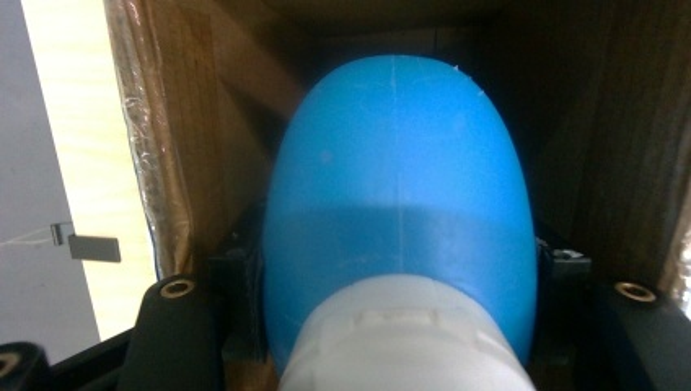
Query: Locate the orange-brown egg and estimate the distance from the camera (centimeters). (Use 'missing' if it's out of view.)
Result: missing
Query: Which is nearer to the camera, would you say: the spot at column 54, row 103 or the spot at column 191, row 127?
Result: The spot at column 191, row 127 is nearer.
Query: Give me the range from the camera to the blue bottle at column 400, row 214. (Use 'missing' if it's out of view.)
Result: Around 6.8 cm.
